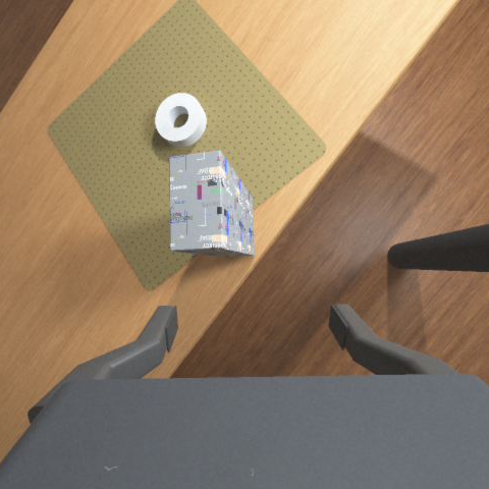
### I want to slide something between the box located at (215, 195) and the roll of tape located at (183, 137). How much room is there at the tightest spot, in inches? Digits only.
3.7

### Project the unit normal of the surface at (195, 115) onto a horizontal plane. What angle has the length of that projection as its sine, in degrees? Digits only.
1

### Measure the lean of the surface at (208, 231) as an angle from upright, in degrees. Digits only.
90

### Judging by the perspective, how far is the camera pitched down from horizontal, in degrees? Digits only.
78

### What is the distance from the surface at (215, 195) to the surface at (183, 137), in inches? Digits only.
7.7

